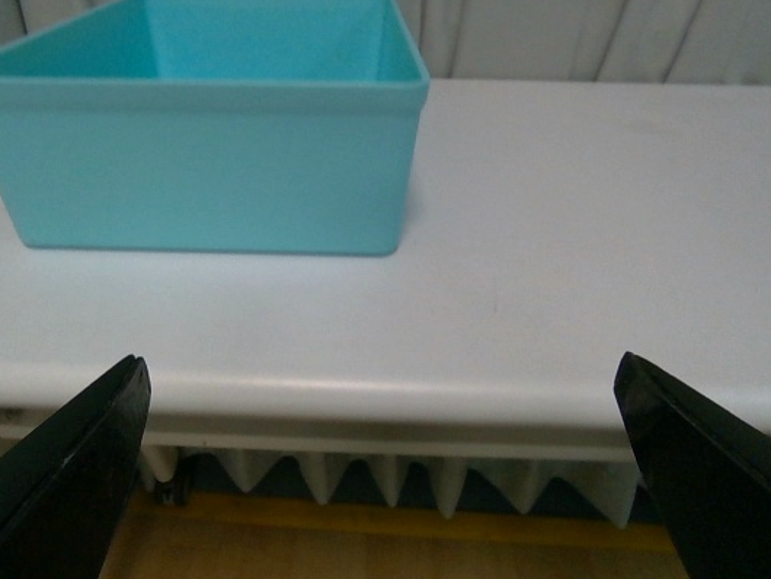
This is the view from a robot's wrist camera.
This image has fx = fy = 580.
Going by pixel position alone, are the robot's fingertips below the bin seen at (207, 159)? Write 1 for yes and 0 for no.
1
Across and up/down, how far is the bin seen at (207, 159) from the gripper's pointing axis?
2.8 inches left, 2.1 inches down
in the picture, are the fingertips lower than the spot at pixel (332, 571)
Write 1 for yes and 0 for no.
0
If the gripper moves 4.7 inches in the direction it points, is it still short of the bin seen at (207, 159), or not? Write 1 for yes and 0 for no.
1
